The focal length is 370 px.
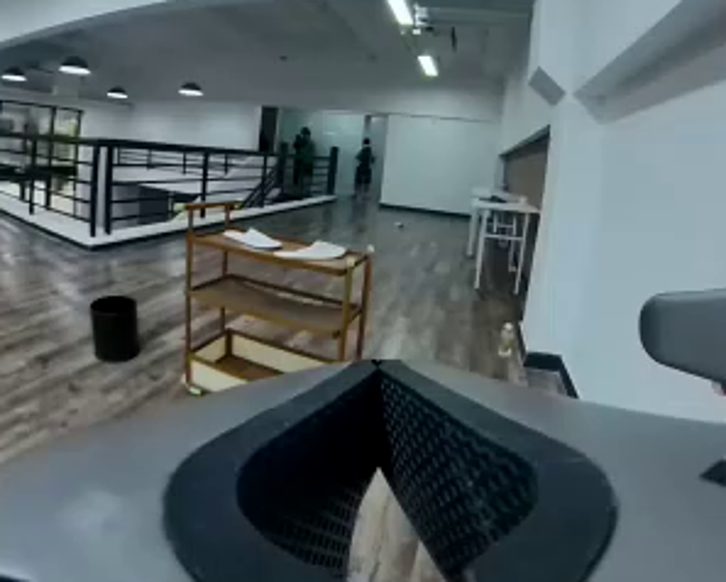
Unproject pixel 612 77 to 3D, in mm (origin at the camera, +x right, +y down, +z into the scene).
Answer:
(1028, -805, 1148)

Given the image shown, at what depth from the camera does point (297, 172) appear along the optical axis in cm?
522.4

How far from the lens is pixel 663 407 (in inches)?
34.98

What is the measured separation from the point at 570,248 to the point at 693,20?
1275 millimetres

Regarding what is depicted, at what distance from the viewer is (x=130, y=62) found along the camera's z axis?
15.026ft

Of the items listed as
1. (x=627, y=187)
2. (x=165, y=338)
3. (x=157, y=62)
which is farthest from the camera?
(x=157, y=62)

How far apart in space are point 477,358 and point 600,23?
1.793 meters

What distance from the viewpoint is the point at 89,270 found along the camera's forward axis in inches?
101.00

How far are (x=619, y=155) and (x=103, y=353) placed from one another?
2.508 m

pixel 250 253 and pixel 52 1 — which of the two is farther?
pixel 52 1

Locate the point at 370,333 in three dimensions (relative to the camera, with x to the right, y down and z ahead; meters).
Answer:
(0.044, 0.262, 2.313)

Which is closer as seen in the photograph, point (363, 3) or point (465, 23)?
point (465, 23)

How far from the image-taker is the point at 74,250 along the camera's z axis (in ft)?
9.446

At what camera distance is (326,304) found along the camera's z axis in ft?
5.016

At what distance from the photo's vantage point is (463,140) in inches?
212.69

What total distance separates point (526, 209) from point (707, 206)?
8.134 ft

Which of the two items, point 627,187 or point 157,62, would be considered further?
point 157,62

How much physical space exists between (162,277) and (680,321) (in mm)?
3078

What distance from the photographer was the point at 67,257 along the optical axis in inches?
106.21

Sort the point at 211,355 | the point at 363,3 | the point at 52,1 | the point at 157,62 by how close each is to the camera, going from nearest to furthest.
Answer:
the point at 211,355, the point at 52,1, the point at 363,3, the point at 157,62

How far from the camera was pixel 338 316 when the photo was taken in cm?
140.2

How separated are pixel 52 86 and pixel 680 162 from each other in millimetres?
7528

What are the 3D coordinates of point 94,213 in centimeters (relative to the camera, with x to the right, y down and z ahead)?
(-250.0, -57.8, 298.0)
